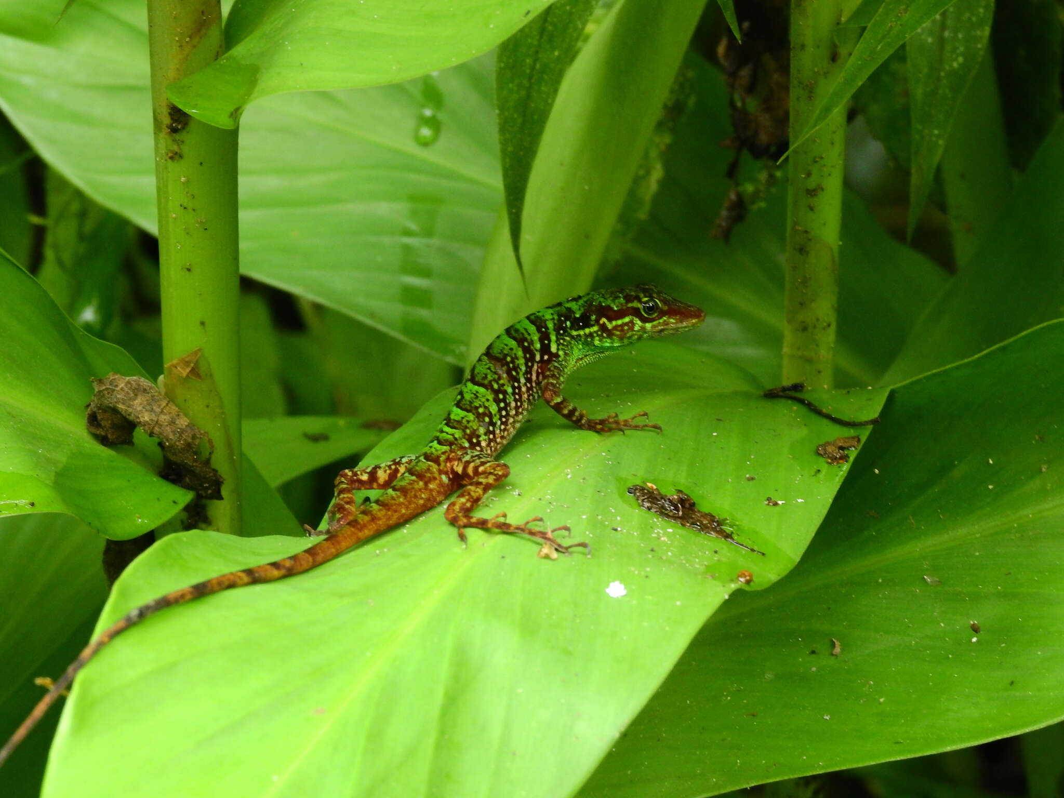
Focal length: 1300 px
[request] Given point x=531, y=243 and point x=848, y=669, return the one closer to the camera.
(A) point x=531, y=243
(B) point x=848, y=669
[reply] B
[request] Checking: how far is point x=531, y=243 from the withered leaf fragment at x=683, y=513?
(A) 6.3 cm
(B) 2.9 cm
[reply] A
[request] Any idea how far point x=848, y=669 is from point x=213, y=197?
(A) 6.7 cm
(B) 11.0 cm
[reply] B
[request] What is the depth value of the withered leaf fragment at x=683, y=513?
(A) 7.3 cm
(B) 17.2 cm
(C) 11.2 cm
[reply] B
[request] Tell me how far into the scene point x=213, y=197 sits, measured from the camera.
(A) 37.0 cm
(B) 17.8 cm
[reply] B
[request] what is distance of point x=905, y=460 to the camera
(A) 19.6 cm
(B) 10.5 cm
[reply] A
